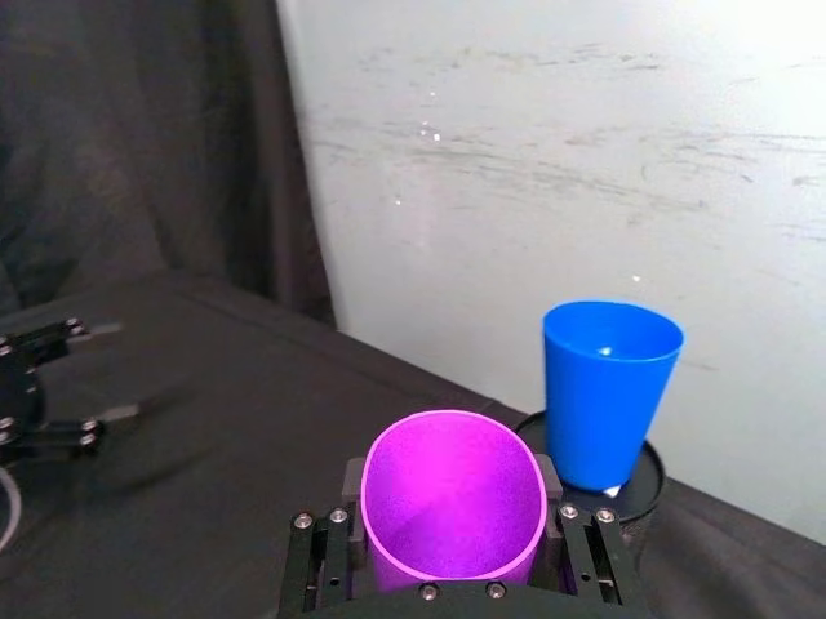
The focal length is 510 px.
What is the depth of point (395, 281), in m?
0.937
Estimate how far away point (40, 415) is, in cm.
31.5
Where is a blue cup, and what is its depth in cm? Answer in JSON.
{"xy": [607, 387], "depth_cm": 22.0}
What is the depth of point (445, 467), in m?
0.168
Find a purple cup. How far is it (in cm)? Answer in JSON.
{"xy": [451, 490], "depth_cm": 16.9}
